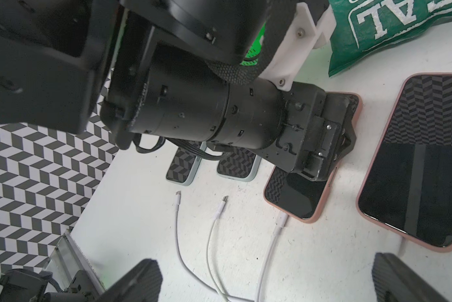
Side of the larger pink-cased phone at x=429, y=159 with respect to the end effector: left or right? It's right for the larger pink-cased phone at x=429, y=159.
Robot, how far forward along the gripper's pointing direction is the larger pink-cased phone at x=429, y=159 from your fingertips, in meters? Around 0.093 m forward.
